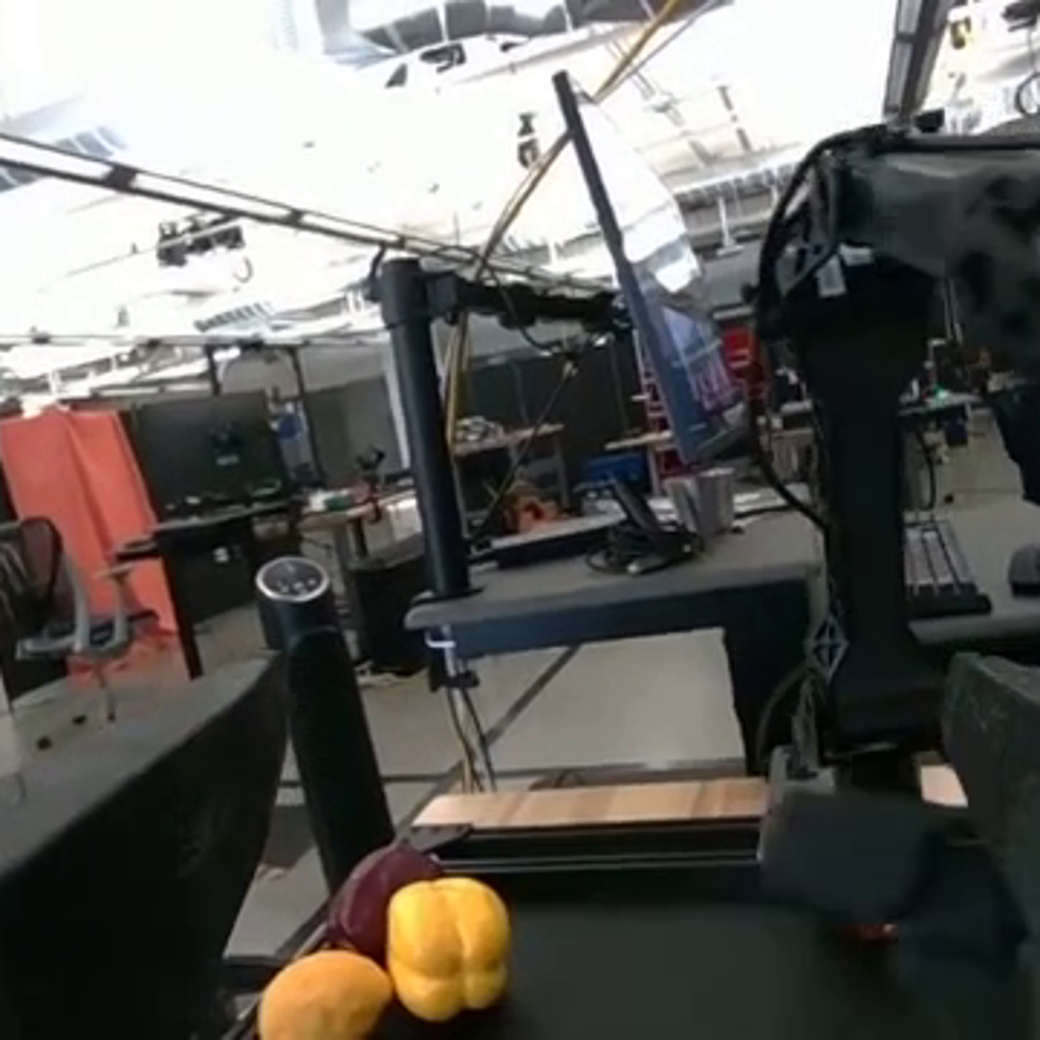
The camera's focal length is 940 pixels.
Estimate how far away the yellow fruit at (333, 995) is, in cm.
54.0
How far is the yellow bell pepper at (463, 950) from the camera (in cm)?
54.5
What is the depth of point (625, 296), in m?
0.98
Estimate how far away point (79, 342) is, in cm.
540.6
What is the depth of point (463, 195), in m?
5.25
